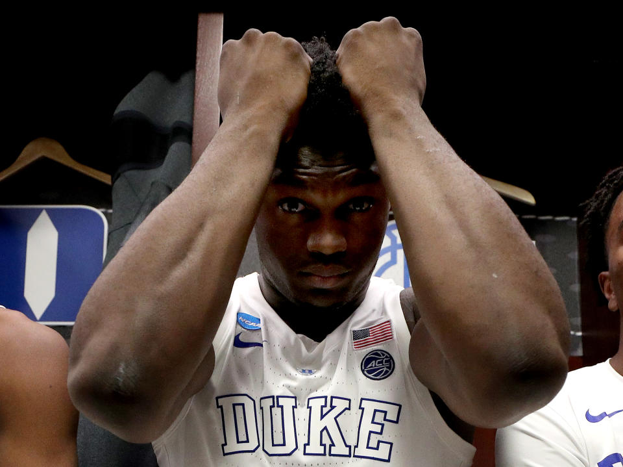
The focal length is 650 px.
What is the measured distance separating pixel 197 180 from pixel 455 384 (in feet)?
1.39

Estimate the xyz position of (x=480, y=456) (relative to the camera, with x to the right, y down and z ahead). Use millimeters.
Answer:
(422, 557, 1610)

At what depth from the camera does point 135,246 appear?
789 millimetres

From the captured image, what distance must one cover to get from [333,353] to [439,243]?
0.33 m

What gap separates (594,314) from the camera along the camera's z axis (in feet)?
6.17

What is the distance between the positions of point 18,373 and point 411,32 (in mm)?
869

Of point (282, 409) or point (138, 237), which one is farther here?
point (282, 409)

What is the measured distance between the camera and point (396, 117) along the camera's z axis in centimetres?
88

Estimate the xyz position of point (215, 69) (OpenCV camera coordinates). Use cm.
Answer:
(-23, -40, 156)

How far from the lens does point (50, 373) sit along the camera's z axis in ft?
3.70

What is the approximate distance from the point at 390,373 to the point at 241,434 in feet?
0.80

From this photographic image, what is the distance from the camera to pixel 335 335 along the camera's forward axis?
1055 mm

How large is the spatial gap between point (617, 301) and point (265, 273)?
75cm

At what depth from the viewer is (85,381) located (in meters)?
0.74

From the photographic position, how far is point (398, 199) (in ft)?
2.68

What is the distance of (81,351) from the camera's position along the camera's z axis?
30.0 inches

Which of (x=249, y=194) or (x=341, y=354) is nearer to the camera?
(x=249, y=194)

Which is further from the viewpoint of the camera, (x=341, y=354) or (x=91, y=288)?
(x=341, y=354)

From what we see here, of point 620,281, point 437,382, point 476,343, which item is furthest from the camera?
point 620,281

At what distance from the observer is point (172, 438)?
959mm

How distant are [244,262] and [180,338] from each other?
829 millimetres

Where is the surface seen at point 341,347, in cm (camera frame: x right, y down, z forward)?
(5, 18, 104)

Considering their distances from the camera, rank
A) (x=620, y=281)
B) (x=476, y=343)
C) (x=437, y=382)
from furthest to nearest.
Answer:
(x=620, y=281) → (x=437, y=382) → (x=476, y=343)
